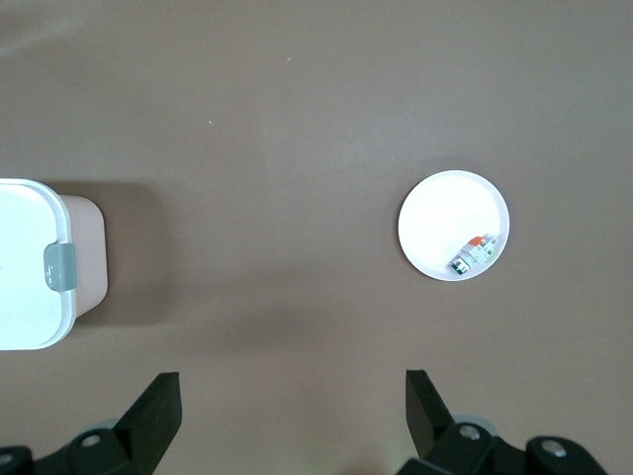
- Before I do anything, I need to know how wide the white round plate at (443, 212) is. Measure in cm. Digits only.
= 18
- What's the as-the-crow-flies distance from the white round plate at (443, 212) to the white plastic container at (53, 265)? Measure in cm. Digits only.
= 59
